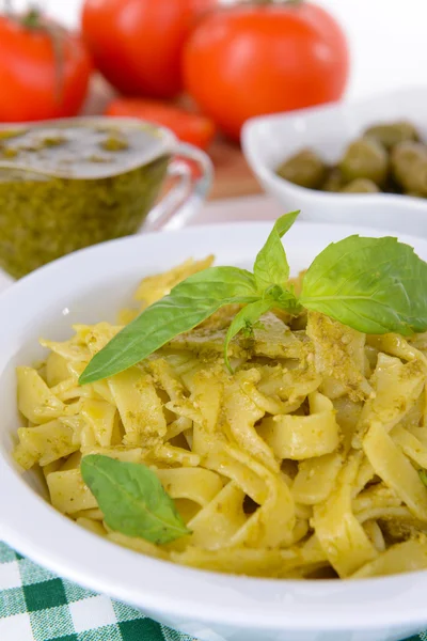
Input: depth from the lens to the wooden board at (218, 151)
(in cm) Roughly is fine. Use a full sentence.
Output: The image puts the wooden board at (218, 151) at a depth of 65 cm.
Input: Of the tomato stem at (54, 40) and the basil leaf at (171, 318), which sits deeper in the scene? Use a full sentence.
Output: When the tomato stem at (54, 40) and the basil leaf at (171, 318) are compared by camera distance, the farther is the tomato stem.
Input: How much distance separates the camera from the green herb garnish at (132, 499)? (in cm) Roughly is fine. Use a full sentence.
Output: By my estimate, the green herb garnish at (132, 499) is 36 cm from the camera.
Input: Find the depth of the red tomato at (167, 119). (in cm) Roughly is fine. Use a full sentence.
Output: Looking through the camera, the red tomato at (167, 119) is about 63 cm away.
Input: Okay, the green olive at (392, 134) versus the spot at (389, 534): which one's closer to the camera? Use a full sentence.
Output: Of the green olive at (392, 134) and the spot at (389, 534), nearest the camera position is the spot at (389, 534).
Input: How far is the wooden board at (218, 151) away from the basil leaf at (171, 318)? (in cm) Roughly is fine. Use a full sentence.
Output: The 3D distance between the wooden board at (218, 151) and the basil leaf at (171, 318) comes to 28 cm.
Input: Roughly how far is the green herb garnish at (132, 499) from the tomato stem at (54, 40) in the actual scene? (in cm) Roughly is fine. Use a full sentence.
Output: Going straight from the green herb garnish at (132, 499) to the tomato stem at (54, 40) covers 34 cm.
